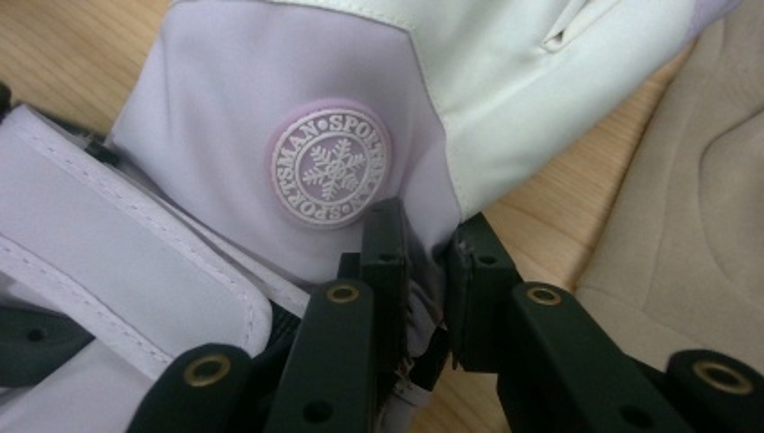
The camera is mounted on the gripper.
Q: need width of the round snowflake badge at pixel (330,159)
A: 26 mm
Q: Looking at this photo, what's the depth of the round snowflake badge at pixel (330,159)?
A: 82 mm
